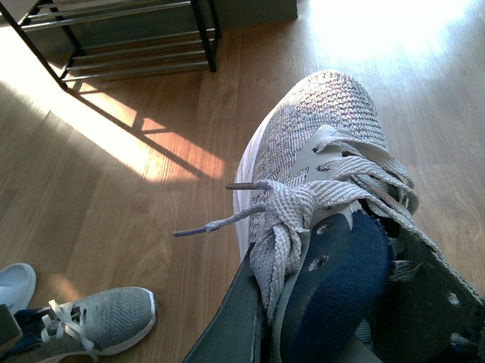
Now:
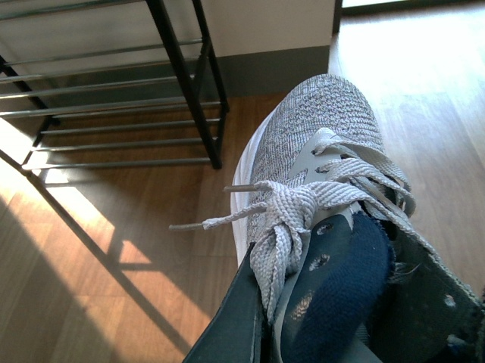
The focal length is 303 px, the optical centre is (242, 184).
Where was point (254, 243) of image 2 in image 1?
on the gripper
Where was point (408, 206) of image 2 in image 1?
[411, 203]
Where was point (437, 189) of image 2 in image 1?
[441, 186]
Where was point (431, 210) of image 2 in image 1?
[435, 208]
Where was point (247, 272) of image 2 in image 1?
on the gripper
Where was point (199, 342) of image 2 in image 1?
on the gripper
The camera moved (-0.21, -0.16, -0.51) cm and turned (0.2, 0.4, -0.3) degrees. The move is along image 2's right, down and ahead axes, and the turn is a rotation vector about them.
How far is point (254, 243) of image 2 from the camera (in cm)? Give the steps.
Match in image 1: it moves with the camera, so can't triangulate
Depth by eye ≈ 8.2 cm
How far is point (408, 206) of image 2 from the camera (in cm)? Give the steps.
Match in image 1: (411, 203)
Lens distortion: small
With the camera's turn undone = (411, 203) rotated by (-0.2, -0.4, 0.3) degrees = (408, 205)
Parallax in y = 205 - 206 = -1 px, too small to triangulate
Depth by eye ≈ 11.2 cm
